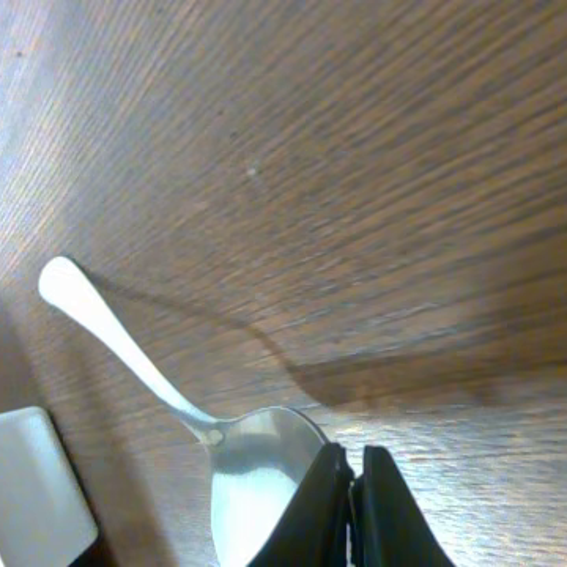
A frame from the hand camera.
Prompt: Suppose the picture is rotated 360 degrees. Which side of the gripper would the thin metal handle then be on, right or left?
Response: Left.

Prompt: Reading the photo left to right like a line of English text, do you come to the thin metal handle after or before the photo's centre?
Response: Before.

